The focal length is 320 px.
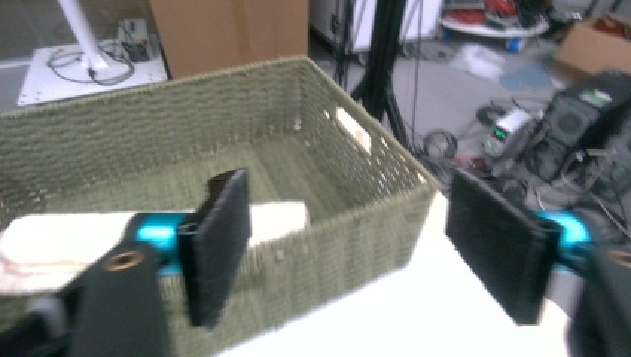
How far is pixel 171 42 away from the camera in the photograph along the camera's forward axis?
1546 millimetres

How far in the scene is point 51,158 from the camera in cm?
35.9

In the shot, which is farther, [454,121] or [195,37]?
[454,121]

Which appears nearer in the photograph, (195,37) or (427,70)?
(195,37)

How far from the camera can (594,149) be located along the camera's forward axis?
126.4cm

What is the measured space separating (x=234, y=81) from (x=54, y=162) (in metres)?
0.223

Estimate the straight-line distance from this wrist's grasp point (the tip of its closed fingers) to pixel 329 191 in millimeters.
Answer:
294

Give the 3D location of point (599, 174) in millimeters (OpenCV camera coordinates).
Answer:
(1103, -12, 1247)

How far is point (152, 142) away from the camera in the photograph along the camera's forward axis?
401 millimetres

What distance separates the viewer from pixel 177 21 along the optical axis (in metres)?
1.494

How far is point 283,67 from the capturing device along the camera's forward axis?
0.414 m

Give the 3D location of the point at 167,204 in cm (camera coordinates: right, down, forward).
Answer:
(-17.7, 3.2, 38.6)

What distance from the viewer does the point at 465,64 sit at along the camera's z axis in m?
2.146

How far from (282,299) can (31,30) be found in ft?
8.392

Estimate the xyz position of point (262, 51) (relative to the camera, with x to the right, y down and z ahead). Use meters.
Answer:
(-0.282, -0.681, 1.736)

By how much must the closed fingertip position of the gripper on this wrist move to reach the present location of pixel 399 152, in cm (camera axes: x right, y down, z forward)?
(6.7, -2.9, 17.9)

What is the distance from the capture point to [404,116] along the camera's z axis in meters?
1.774

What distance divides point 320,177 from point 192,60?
149.1 centimetres

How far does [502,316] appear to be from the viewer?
12.03 inches

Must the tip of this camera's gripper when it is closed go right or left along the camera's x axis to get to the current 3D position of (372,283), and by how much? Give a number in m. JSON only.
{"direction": "right", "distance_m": 0.049}

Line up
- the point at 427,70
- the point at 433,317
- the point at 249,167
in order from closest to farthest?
the point at 433,317 < the point at 249,167 < the point at 427,70

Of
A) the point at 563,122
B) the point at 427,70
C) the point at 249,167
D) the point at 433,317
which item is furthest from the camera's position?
the point at 427,70

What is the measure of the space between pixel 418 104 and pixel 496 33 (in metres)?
0.955

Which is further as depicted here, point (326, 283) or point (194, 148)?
point (194, 148)

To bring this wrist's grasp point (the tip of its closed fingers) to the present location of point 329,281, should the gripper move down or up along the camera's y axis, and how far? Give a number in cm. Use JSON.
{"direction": "down", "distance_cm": 8.4}

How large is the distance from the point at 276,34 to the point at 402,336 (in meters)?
1.703

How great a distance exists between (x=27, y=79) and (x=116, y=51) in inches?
17.99
